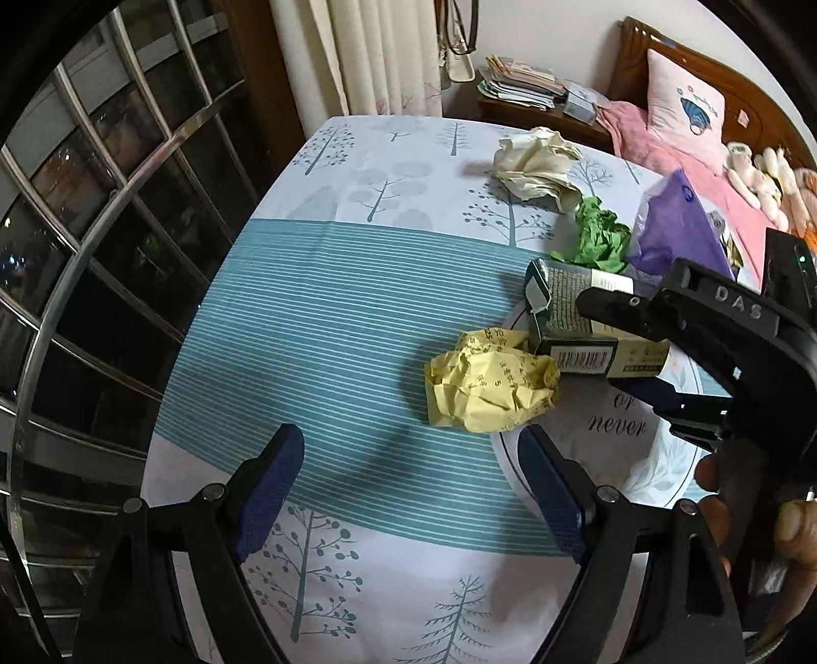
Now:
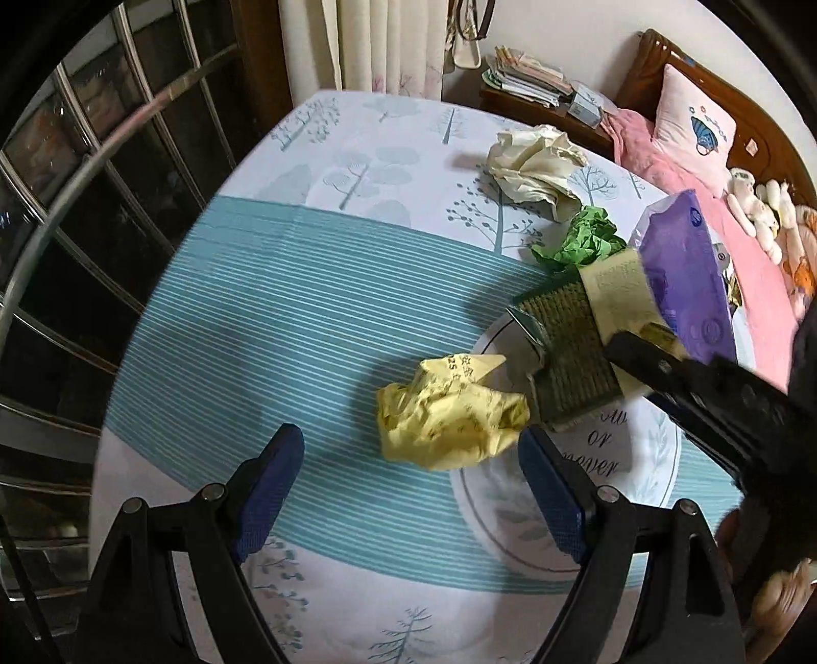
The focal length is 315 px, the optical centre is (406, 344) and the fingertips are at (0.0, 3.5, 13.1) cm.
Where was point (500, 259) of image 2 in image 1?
[516, 251]
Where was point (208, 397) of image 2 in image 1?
[261, 393]
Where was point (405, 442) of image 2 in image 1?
[449, 405]
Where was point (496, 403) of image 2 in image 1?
[529, 363]
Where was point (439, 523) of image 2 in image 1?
[485, 488]
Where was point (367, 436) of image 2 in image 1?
[414, 413]
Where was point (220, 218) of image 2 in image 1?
[256, 238]
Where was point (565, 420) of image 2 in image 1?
[591, 383]
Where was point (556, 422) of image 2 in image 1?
[584, 384]
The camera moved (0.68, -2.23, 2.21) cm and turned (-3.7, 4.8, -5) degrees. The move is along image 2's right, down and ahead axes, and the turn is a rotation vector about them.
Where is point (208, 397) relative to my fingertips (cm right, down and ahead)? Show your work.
In image 1: (261, 393)
Lens distortion: too large to triangulate
Estimated depth ~ 17.2 cm
Right of the camera ~ -12.8 cm
Down from the camera ~ 3.4 cm
Offset = (right, down, depth) - fingertips = (-12.8, 3.4, 17.2) - (0.0, 3.5, 13.1) = (-12.8, -0.1, 4.1) cm
Between the fingers? no
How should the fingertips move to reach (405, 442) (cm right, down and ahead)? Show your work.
In image 1: (449, 405)
Lens distortion: small
Corrected for the turn = (449, 405) rotated by (3.7, -4.8, 5) degrees = (418, 386)
Disparity in y = 386 - 442 = -56 px
Pixels from centre = 386 - 344 = 42 px
Depth = (focal length * move down - pixels from centre * move ahead) / disparity = (315 * (-2.23) - 42 * 2.21) / (-56) = (-702.45 - 92.82) / (-56) = -795.27 / (-56) = 14.2 cm
Right of the camera = (x - centre x) * depth / focal length = (405 - 406) * 14.2 / 315 = 0.0 cm
Down from the camera = (y - centre y) * depth / focal length = (442 - 344) * 14.2 / 315 = 4.4 cm
Offset = (right, down, depth) - fingertips = (0.0, 4.4, 14.2) - (0.0, 3.5, 13.1) = (0.0, 0.9, 1.1) cm
Between the fingers? maybe
